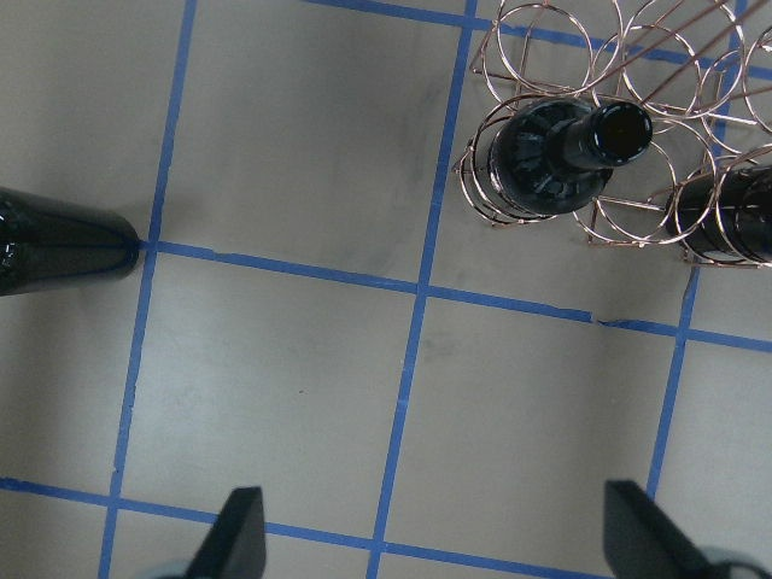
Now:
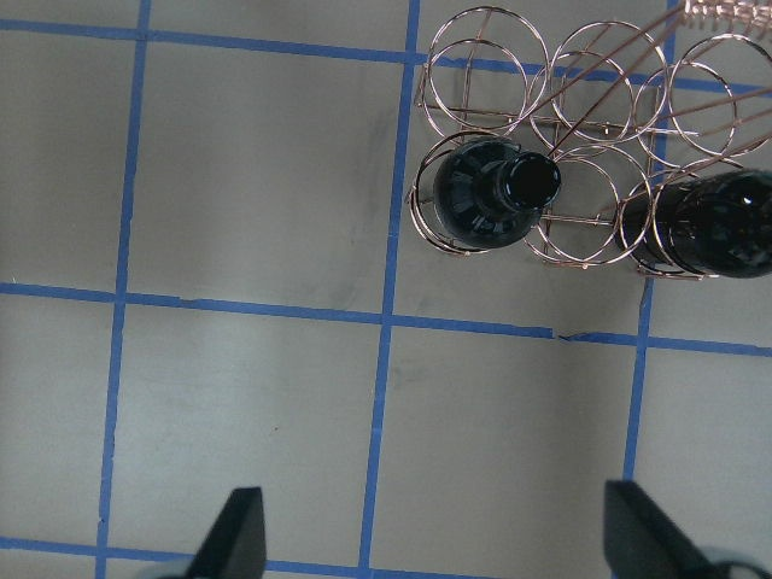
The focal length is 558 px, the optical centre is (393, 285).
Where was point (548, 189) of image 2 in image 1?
[639, 140]
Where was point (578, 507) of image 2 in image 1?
[602, 497]
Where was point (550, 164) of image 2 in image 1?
[643, 114]
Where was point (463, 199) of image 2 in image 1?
[532, 157]
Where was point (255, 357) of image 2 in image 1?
[285, 317]
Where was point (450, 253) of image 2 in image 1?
[495, 224]
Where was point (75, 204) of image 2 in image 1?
[114, 146]
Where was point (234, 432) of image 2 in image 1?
[258, 392]
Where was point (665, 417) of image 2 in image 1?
[699, 413]
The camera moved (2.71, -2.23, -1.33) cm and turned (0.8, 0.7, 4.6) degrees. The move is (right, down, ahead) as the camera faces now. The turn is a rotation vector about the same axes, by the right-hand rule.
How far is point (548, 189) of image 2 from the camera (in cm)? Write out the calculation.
In image 1: (639, 140)
Lens distortion: small
Corrected for the turn = (639, 140) rotated by (-0.8, -0.7, -4.6) degrees = (618, 130)
Parallax in x = 618 - 548 = 70 px
Pixels from centre = 618 - 393 = 225 px
Depth = (focal length * move right - pixels from centre * move ahead) / parallax = (558 * 2.71 - 225 * (-1.33)) / 70 = (1512.18 - (-299.25)) / 70 = 1811.43 / 70 = 25.9 cm
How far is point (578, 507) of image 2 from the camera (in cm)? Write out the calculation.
In image 1: (602, 497)
Lens distortion: small
Corrected for the turn = (602, 497) rotated by (-0.8, -0.7, -4.6) degrees = (612, 488)
Parallax in x = 612 - 578 = 34 px
Pixels from centre = 612 - 393 = 219 px
Depth = (focal length * move right - pixels from centre * move ahead) / parallax = (558 * 2.71 - 219 * (-1.33)) / 34 = (1512.18 - (-291.27)) / 34 = 1803.45 / 34 = 53.0 cm
